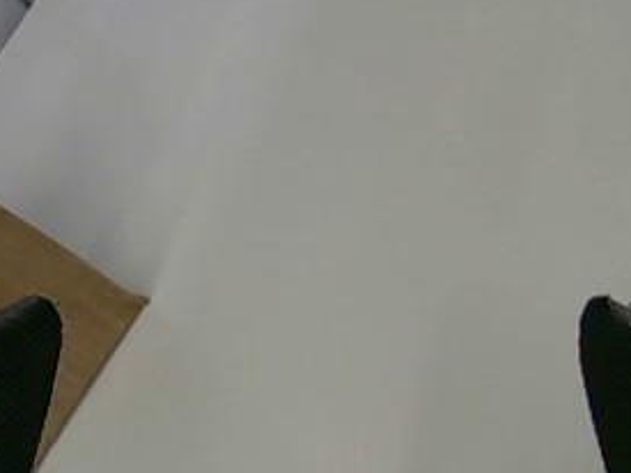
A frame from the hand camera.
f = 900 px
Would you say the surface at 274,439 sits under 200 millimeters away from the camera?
No.
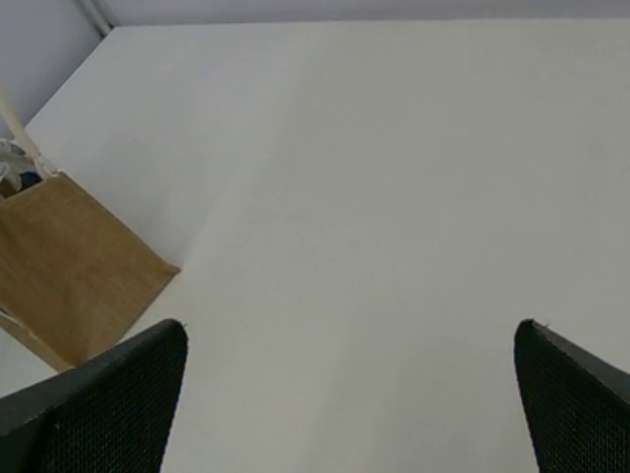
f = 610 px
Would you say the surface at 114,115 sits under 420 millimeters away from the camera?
No.
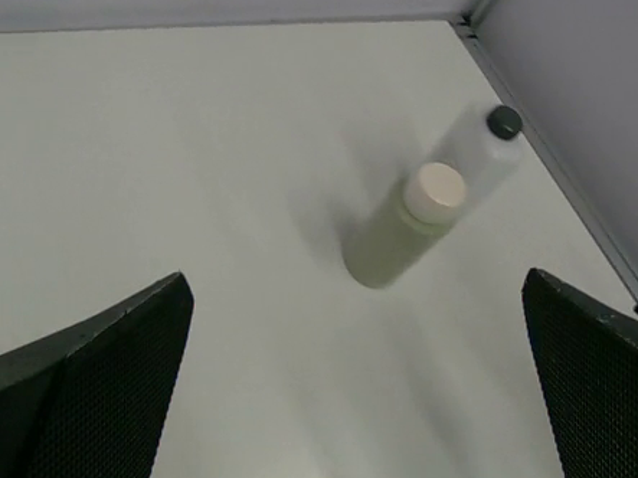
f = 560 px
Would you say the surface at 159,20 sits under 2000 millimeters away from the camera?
Yes.
